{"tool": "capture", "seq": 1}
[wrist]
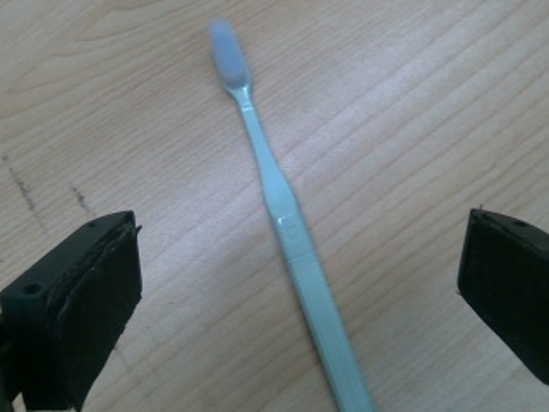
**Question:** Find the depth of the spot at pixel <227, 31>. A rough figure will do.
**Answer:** 16 centimetres

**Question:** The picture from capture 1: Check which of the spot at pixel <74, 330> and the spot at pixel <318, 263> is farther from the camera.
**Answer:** The spot at pixel <318, 263>

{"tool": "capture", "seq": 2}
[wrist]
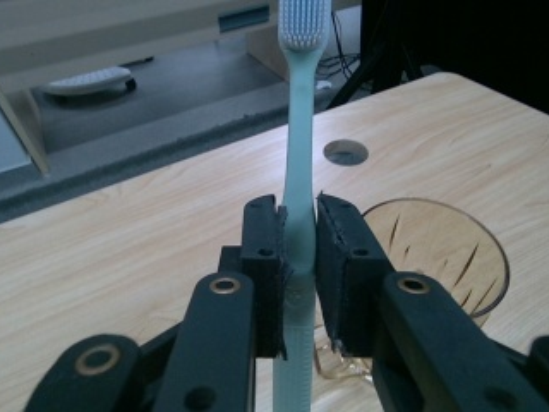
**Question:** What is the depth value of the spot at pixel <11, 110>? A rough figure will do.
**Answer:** 118 centimetres

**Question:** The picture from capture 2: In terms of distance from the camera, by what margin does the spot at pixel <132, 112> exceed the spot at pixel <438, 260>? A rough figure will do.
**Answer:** 145 centimetres

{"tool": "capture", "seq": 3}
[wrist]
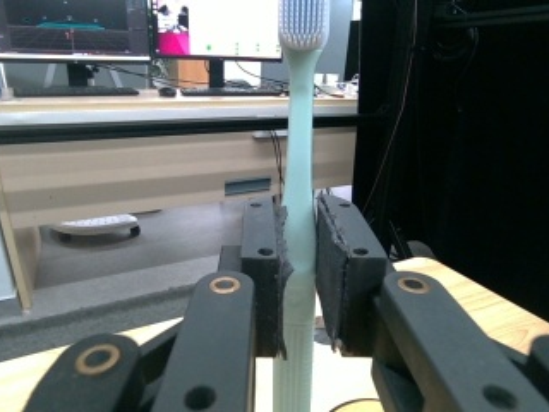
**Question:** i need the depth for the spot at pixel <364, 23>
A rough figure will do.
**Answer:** 133 centimetres

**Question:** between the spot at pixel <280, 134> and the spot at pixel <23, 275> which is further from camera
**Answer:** The spot at pixel <280, 134>

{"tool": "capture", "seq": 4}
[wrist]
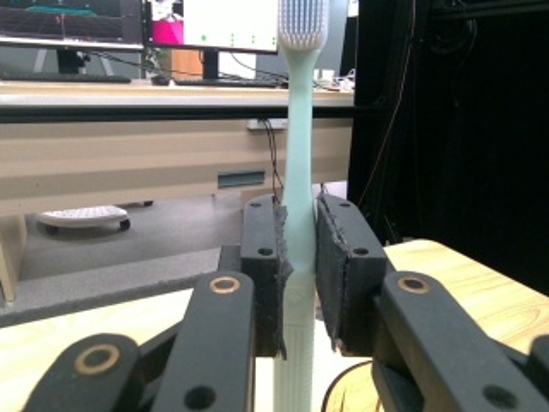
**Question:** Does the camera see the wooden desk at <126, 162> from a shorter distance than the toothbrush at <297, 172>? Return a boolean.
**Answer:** False

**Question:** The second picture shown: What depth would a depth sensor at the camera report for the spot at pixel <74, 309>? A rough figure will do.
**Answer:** 29 centimetres

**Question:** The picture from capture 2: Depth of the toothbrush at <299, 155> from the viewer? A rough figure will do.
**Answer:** 10 centimetres

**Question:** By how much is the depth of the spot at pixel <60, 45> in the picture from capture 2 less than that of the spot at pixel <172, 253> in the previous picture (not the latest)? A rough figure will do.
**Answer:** 61 centimetres

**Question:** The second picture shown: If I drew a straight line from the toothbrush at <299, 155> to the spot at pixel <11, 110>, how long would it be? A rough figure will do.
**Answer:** 143 centimetres

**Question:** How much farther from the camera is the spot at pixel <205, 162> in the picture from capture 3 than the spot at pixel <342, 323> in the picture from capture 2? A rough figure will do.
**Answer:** 138 centimetres

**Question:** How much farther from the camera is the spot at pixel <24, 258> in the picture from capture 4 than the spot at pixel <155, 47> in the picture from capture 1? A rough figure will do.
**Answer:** 138 centimetres

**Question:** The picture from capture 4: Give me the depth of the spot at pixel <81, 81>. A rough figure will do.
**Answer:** 134 centimetres

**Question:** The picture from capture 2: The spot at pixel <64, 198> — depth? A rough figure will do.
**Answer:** 128 centimetres

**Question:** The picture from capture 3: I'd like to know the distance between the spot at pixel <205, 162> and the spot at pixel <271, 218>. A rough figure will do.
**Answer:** 141 centimetres

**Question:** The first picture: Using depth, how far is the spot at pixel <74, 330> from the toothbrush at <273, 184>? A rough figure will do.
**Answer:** 10 centimetres

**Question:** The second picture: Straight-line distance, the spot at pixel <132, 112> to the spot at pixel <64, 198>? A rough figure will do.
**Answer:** 58 centimetres

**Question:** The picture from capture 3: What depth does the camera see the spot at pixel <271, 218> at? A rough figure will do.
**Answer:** 9 centimetres

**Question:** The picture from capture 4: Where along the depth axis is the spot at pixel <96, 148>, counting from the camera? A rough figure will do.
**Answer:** 125 centimetres

